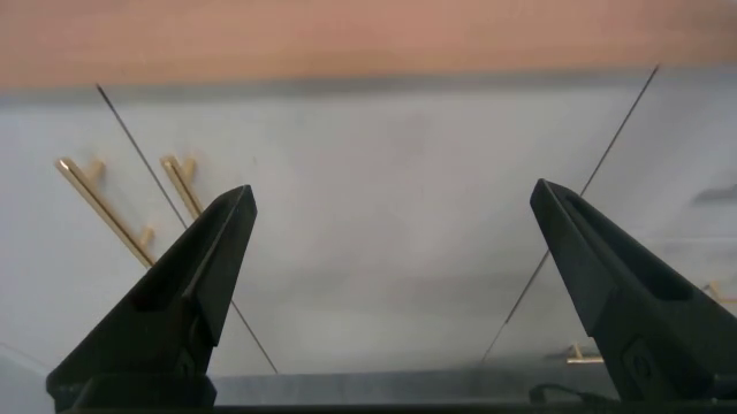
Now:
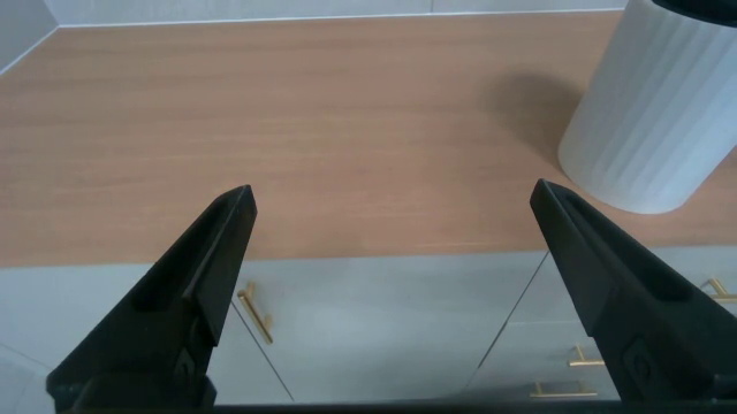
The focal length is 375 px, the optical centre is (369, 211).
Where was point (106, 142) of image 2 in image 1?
out of view
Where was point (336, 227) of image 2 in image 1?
[314, 24]
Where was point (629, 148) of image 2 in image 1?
out of view
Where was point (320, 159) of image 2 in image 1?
out of view
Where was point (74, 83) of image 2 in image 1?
out of view
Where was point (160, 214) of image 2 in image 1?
[33, 15]
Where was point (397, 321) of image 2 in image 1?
[408, 241]
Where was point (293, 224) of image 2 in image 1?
[243, 21]
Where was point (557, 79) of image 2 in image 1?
out of view
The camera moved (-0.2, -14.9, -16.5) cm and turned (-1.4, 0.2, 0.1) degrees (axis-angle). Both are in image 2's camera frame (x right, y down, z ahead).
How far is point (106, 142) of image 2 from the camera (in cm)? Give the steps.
In image 1: out of view, so can't triangulate
Depth ≈ 50.6 cm
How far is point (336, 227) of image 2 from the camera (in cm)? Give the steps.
In image 1: (314, 24)
Lens distortion: small
Without the rotation = (314, 24) rotated by (1.4, -0.2, -0.1) degrees = (312, 12)
Shift in y = 12 − 227 = -215 px
Pixels from centre = 12 − 211 = -199 px
Depth = (focal length × move down − pixels from centre × move ahead) / shift = (375 × (-14.9) − (-199) × (-16.5)) / (-215) = (-5587.5 − 3283.5) / (-215) = -8871 / (-215) = 41.3 cm
